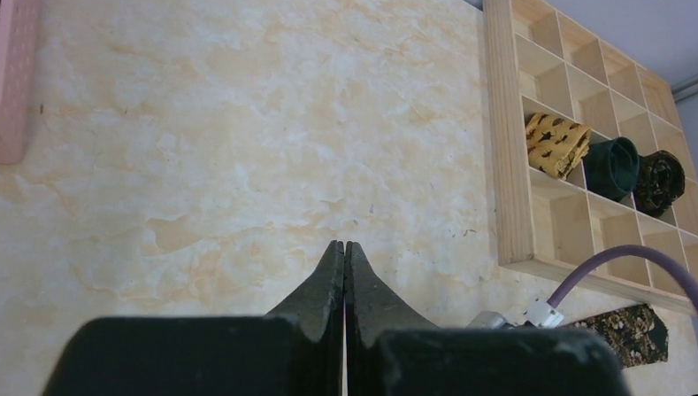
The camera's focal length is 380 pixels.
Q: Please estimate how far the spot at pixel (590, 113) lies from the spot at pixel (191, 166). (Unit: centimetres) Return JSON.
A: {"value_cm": 63}
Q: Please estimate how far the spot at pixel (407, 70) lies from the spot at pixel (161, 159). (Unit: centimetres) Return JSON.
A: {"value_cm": 32}
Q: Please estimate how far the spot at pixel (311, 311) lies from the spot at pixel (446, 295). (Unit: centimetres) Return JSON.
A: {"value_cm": 35}
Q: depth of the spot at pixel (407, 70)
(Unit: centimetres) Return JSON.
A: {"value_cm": 49}
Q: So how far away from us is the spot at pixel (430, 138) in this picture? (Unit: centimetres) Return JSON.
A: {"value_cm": 47}
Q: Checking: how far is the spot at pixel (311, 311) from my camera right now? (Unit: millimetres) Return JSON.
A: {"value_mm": 85}
